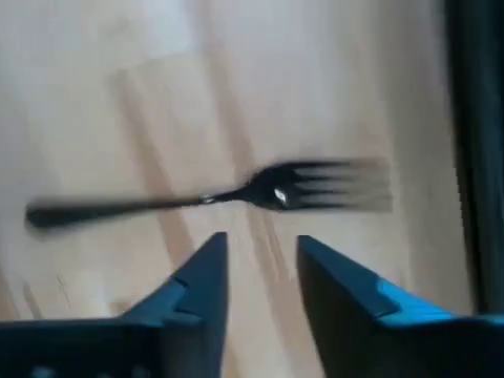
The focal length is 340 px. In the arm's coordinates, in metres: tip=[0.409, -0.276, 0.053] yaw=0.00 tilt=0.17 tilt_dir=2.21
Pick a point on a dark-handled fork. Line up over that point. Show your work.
Dark-handled fork: at (212, 200)
Spot straight below the gripper: (272, 204)
Error right in the image ≈ -0.028 m
Error up in the image ≈ 0.001 m
Image right, in the arm's axes = (cos(yaw), sin(yaw)) = (cos(0.00), sin(0.00)) = (1.000, 0.000)
Image up, in the arm's axes = (-sin(yaw), cos(yaw)) = (0.000, 1.000)
Move = error right × image right + error up × image up = -0.028 × (1.000, 0.000) + 0.001 × (0.000, 1.000) = (-0.028, 0.001) m
Goal = tip + move = (0.409, -0.276) + (-0.028, 0.001) = (0.381, -0.275) m
Length of the move = √((-0.028)² + 0.001²) = 0.028 m
Lined up before the move (within 0.02 m)? 0.028 ≥ 0.02, so no
